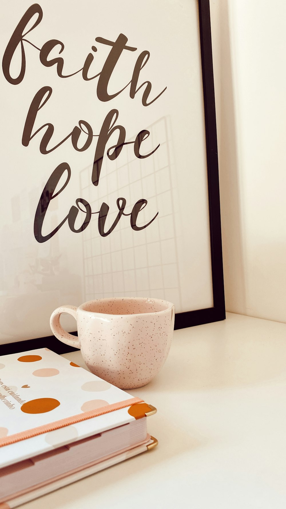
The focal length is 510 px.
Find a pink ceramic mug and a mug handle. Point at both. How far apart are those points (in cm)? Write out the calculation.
Pink ceramic mug: at (121, 337), depth ≈ 46.1 cm
Mug handle: at (59, 327), depth ≈ 53.2 cm
Offset in the image plane ≈ 6.8 cm
Depth offset = 53.2 − 46.1 = 7.1 cm
Distance = √(offset in the image plane² + depth offset²) = √(6.8² + 7.1²) = 9.8 cm
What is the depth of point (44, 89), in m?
0.59
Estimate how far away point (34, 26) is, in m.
0.59
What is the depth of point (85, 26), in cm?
62.4
